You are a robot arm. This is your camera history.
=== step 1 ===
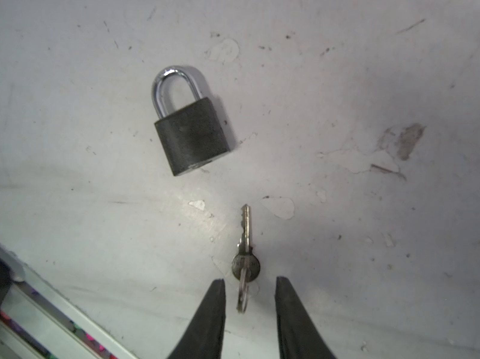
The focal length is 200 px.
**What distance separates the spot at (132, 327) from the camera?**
about 131 mm

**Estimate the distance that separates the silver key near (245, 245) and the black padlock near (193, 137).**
about 62 mm

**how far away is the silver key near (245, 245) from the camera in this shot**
about 114 mm

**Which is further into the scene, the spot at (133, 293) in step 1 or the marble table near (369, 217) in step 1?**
the spot at (133, 293) in step 1

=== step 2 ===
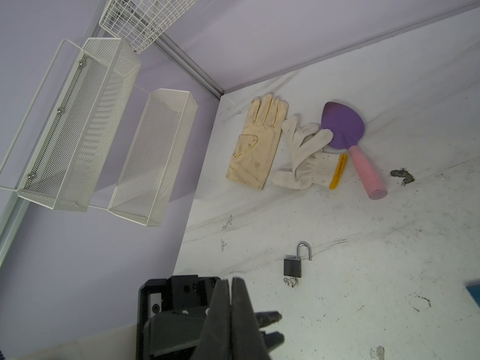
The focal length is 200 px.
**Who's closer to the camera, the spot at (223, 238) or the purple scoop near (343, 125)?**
the purple scoop near (343, 125)

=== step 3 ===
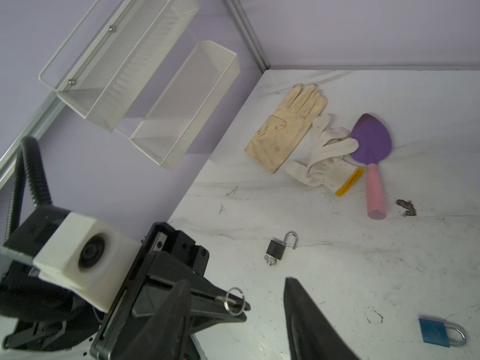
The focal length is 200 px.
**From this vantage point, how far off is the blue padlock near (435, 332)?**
about 268 mm

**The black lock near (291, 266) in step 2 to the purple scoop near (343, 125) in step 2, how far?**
about 281 mm

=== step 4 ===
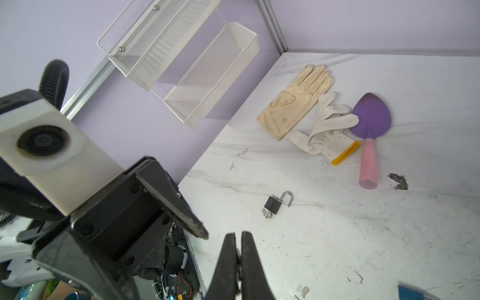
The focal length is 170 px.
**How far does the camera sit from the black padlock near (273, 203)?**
about 399 mm

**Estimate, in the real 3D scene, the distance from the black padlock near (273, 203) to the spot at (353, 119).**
about 257 mm

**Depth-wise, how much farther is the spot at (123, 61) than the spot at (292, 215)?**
about 92 mm

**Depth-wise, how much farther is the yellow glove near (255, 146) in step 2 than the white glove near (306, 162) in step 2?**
about 113 mm

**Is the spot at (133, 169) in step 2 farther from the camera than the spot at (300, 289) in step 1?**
yes

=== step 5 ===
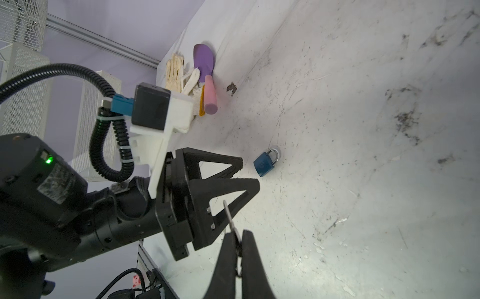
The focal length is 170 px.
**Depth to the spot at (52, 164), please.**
about 114 mm

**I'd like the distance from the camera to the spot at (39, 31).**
about 410 mm

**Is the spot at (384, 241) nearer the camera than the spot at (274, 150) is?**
yes

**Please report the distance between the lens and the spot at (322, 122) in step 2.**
about 438 mm

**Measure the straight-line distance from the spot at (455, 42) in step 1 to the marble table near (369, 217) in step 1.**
about 87 mm

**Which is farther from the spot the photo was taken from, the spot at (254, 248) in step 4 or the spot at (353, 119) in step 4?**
the spot at (353, 119) in step 4

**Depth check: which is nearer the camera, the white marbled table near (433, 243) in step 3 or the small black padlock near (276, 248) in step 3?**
the white marbled table

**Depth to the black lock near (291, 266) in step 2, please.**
about 397 mm

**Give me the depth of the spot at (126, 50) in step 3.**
about 446 mm

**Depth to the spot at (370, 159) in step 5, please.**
about 157 mm

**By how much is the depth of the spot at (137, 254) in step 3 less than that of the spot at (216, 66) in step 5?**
212 mm

